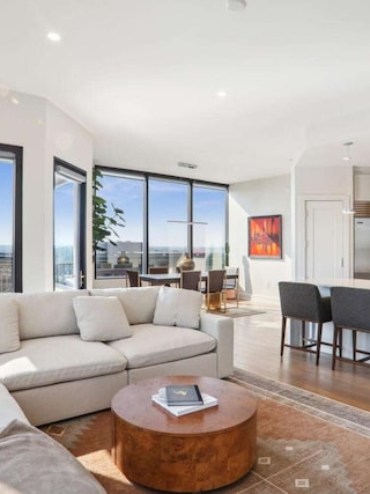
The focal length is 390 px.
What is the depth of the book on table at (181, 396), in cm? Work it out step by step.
Endpoints: (165, 396), (201, 394)
Physical span ≈ 21.9 cm
Span in the image = √((201 − 165)² + (396 − 394)²) = 36 px
Depth = focal length × physical span / span in the image = 390 × 21.9 / 36 = 237.2 cm
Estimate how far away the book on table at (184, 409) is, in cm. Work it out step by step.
Endpoints: (151, 396), (216, 405)
Physical span ≈ 38.3 cm
Span in the image = √((216 − 151)² + (405 − 396)²) = 66 px
Depth = focal length × physical span / span in the image = 390 × 38.3 / 66 = 226.3 cm
